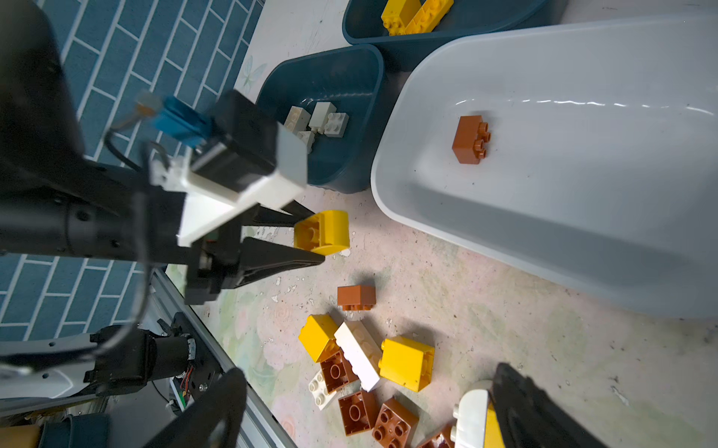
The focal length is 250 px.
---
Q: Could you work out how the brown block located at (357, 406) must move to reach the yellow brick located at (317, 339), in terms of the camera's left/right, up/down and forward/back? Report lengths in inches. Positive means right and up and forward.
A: -1.8, 1.9, 1.3
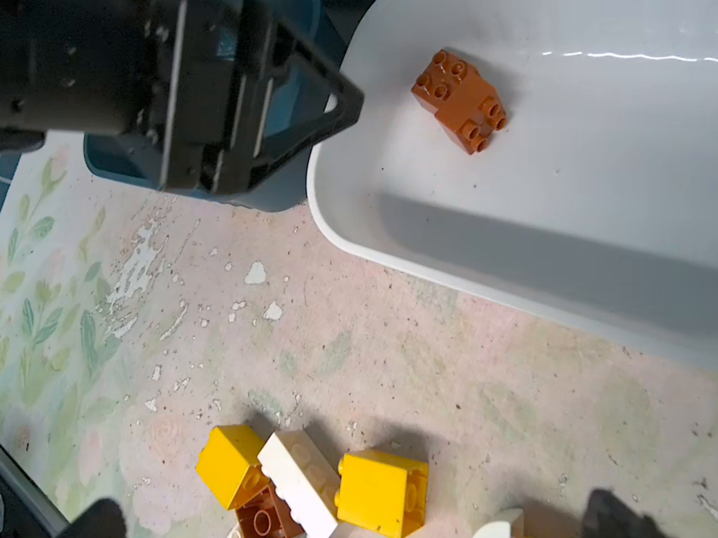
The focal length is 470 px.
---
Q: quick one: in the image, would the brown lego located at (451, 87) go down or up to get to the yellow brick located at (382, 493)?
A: down
